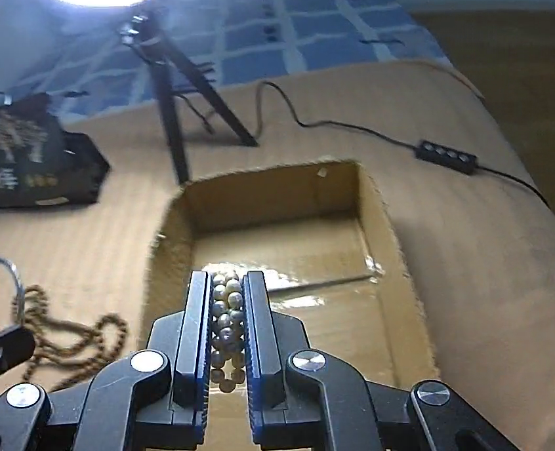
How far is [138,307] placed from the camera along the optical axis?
345mm

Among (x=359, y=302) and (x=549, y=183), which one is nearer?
(x=359, y=302)

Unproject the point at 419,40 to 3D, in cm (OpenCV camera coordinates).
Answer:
(26.3, -31.9, 63.6)

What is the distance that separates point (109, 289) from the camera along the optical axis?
14.29 inches

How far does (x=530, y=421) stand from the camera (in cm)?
22.5

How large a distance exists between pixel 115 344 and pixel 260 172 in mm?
195

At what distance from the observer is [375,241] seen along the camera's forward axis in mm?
323

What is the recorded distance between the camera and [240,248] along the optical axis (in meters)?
0.367

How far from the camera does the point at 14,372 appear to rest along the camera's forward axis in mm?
302

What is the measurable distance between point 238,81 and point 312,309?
435 millimetres

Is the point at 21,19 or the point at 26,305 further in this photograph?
the point at 21,19

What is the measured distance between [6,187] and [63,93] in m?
0.370

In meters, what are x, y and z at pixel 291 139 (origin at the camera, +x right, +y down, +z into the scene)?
(0.018, -0.104, 0.481)

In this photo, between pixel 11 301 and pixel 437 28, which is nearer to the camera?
pixel 11 301

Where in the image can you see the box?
(406, 268)

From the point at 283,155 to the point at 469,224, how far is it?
0.224m

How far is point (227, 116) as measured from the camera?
0.455 m

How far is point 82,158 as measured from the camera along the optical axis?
0.430 metres

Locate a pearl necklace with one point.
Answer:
(226,327)
